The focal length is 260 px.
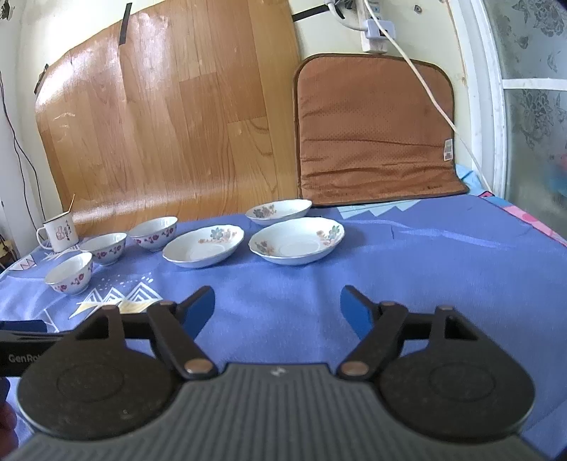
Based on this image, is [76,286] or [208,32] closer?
[76,286]

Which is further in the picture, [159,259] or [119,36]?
[119,36]

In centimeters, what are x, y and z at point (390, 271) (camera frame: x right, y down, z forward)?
(11.7, 4.5, 25.0)

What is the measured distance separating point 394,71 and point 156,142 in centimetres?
55.9

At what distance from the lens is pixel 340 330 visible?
0.192 meters

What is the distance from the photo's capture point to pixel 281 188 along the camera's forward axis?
1.896ft

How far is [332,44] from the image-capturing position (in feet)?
1.493

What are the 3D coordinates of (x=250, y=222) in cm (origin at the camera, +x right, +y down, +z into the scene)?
(-4.6, -0.9, 47.0)

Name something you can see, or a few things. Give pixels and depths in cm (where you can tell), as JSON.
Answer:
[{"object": "brown cushion", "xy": [376, 131], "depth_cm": 50.3}, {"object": "back plate", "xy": [279, 211]}]

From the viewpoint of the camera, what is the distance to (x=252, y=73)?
48.8 cm

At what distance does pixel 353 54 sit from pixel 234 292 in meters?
0.501

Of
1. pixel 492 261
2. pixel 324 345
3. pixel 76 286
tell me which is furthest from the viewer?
pixel 76 286

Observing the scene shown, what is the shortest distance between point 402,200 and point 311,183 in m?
0.193

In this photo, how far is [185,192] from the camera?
599mm

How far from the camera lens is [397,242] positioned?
300 millimetres

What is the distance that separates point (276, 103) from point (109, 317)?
20.87 inches

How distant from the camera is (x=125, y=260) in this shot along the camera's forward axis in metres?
0.388

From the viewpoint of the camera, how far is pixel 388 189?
501mm
